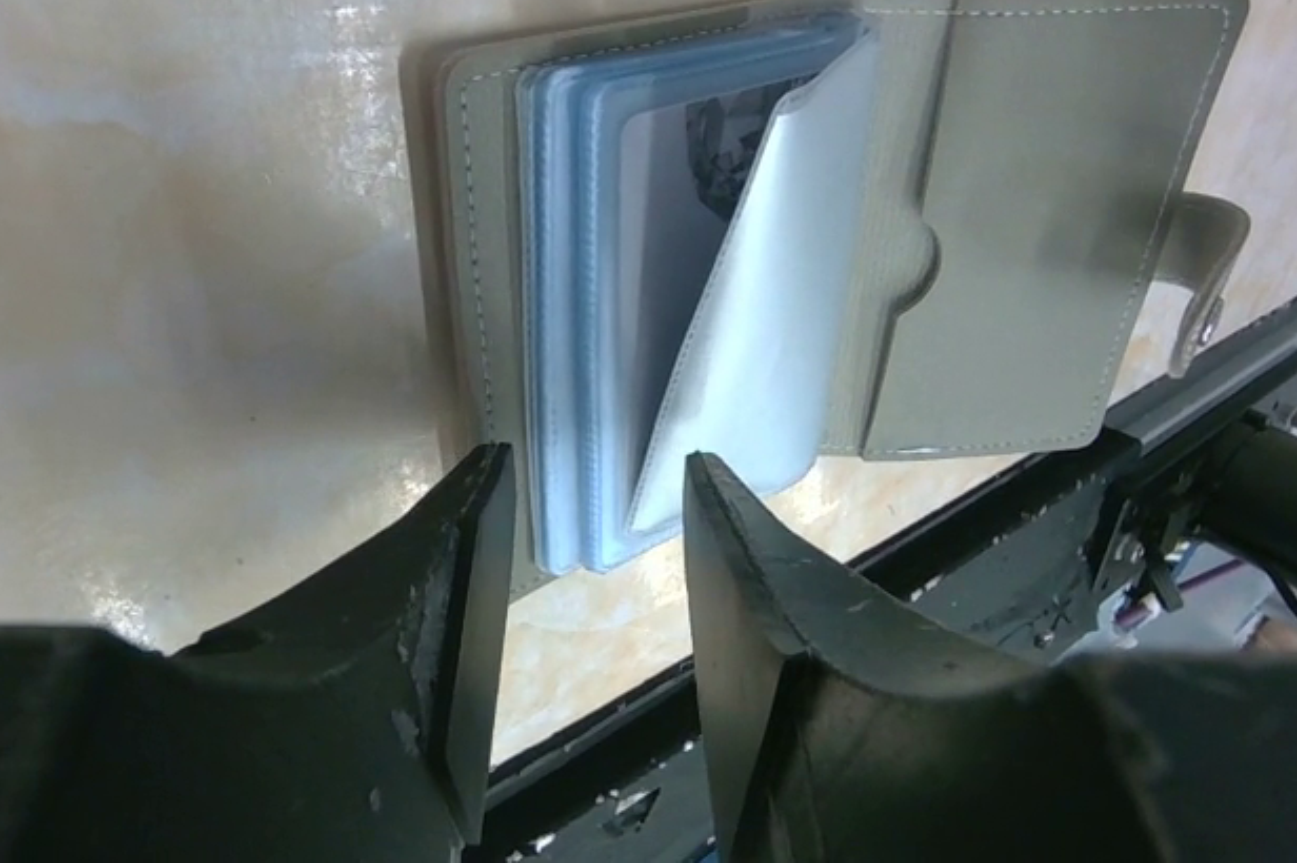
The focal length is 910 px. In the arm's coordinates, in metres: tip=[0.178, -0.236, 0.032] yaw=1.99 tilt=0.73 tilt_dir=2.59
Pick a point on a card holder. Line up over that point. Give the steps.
Card holder: pixel (965, 205)
Where the gripper would land: (557, 449)
Gap right in the picture ≈ 0.088 m
Gap up in the picture ≈ 0.031 m
Picture right, in the arm's axes = (cos(yaw), sin(yaw)) = (cos(1.99), sin(1.99)) = (-0.407, 0.913)
Picture up, in the arm's axes = (-sin(yaw), cos(yaw)) = (-0.913, -0.407)
Move = gap right × picture right + gap up × picture up = 0.088 × (-0.407, 0.913) + 0.031 × (-0.913, -0.407) = (-0.064, 0.068) m
New position = tip + move = (0.178, -0.236) + (-0.064, 0.068) = (0.114, -0.168) m
Distance to move = √((-0.064)² + 0.068²) = 0.093 m
Already lined up (within 0.02 m)? 0.093 ≥ 0.02, so no
